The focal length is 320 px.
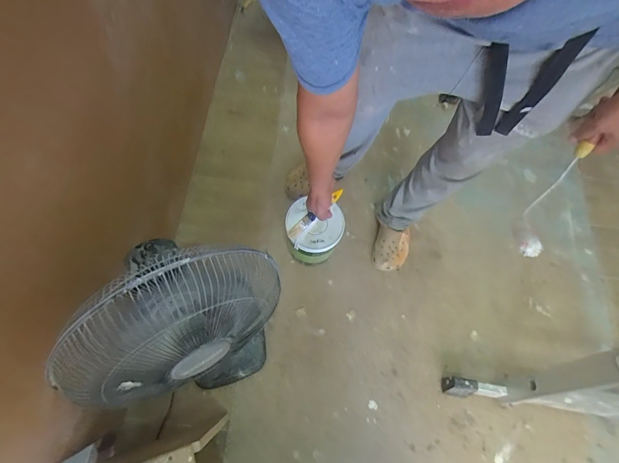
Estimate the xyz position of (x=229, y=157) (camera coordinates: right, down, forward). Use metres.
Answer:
(-0.311, -0.292, 1.257)

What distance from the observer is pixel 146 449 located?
879 millimetres

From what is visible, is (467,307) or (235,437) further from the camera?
(467,307)

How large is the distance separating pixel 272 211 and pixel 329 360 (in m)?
0.55

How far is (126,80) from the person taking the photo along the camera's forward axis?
71.6 centimetres

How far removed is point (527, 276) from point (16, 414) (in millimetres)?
1409

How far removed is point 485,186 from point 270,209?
33.07 inches

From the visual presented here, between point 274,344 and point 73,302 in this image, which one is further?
point 274,344

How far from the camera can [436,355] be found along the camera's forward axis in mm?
1041

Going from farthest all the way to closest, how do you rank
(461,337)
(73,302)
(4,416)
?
(461,337), (73,302), (4,416)

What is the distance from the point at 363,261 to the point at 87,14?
961 millimetres

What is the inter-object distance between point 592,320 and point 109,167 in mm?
1519

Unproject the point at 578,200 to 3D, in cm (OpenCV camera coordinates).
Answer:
(105.8, -12.1, 126.5)

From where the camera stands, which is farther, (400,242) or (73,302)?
(400,242)

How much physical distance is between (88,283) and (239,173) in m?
0.69

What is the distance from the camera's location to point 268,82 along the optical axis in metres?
1.42

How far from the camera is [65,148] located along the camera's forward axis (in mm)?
566

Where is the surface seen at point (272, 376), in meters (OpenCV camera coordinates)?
(-0.114, 0.447, 0.991)

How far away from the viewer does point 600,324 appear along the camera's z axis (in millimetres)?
1080

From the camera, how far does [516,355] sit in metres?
1.05

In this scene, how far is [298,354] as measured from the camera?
1018 mm

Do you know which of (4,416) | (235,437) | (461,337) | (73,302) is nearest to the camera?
(4,416)

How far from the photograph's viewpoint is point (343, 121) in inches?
20.15
